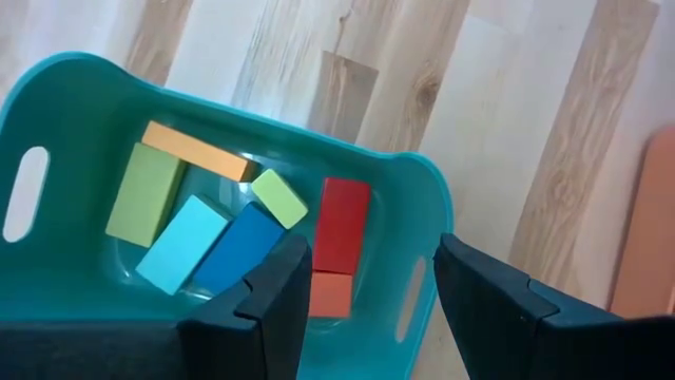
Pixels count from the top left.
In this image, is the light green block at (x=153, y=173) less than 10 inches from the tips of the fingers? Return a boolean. True
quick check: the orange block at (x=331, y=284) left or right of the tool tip From what I can see, left.
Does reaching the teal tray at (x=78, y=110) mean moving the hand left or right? Hmm, left.
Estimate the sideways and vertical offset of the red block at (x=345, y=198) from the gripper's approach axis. It's 0.8 centimeters to the left and 2.3 centimeters down.
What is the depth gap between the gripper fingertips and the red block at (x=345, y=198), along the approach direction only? Looks like 10.8 centimeters.
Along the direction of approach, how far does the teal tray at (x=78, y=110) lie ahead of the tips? 8.0 centimeters in the pointing direction.
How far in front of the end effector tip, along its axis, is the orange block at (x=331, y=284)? Still 8.9 centimeters.
